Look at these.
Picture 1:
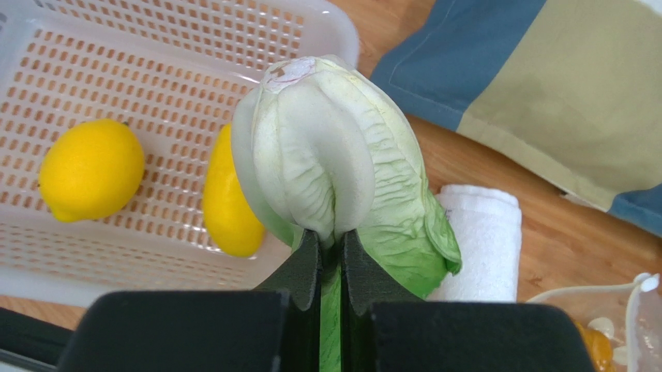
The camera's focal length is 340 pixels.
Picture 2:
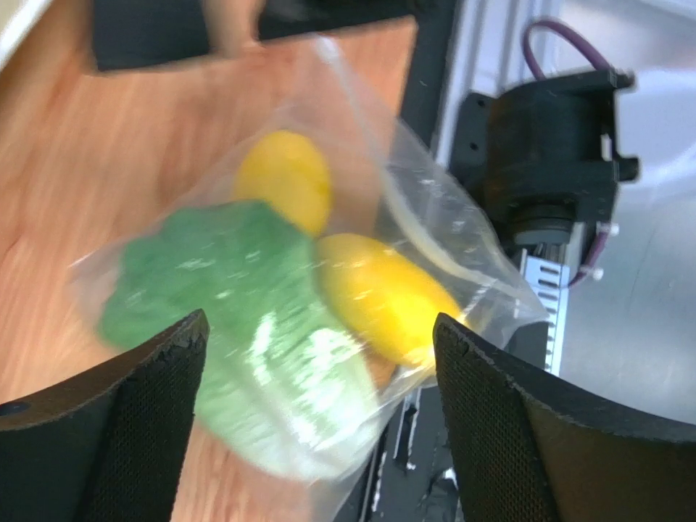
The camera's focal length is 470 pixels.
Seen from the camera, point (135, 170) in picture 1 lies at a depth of 28.3 centimetres.
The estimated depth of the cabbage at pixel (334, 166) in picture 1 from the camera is 12.1 centimetres.
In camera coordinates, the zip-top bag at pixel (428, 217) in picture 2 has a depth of 38.0 centimetres.
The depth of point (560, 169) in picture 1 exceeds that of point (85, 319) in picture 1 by 32.2 centimetres.
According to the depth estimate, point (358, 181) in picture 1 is 12.0 centimetres from the camera.
